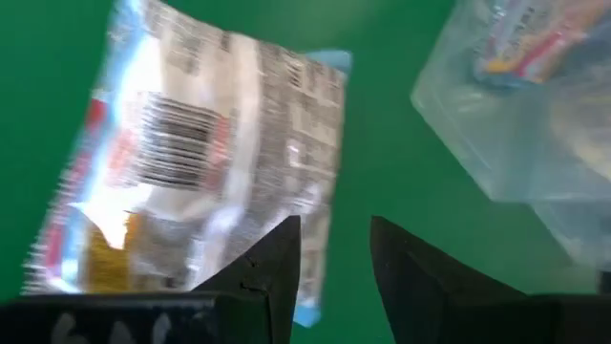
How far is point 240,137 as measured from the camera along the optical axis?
0.11 m

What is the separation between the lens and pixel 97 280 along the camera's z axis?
90mm

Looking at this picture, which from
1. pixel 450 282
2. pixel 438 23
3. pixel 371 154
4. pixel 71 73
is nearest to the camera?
pixel 450 282

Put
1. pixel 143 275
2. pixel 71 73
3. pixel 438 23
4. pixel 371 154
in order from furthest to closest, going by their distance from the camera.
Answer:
pixel 438 23, pixel 371 154, pixel 71 73, pixel 143 275

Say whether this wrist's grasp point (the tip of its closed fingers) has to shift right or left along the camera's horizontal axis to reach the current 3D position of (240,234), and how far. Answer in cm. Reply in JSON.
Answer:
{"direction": "left", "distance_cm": 3.4}

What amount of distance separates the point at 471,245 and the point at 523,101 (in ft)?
0.60

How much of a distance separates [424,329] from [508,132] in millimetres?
328

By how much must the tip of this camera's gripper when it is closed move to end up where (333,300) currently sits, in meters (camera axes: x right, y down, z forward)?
(0.005, 0.055, 0.072)

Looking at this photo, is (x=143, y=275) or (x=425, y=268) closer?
(x=425, y=268)

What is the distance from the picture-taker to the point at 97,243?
91 mm

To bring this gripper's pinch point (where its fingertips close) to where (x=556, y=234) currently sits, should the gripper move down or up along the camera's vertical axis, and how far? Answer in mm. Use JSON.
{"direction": "down", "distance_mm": 51}

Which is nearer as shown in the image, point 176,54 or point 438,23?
point 176,54

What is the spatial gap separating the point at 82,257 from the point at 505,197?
34.1 cm

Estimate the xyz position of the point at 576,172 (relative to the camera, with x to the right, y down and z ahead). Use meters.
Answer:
(0.302, -0.003, 0.345)

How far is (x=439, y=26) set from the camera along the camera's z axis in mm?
284

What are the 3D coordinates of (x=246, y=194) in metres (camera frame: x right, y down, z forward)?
(-0.021, 0.007, 0.108)

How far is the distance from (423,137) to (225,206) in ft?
0.63

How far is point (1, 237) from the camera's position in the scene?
0.359 ft

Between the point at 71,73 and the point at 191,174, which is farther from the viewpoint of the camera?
the point at 71,73

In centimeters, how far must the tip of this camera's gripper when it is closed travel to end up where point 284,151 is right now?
3.5

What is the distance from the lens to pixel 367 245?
20.1 centimetres

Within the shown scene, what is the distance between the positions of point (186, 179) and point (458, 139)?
0.25 metres

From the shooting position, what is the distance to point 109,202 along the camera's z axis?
0.09m

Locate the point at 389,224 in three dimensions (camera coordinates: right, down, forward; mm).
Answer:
(25, 15, 97)

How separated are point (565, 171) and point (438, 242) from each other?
222mm

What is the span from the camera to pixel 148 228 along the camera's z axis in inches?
3.68

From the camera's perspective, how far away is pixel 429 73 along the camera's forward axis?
0.866 ft
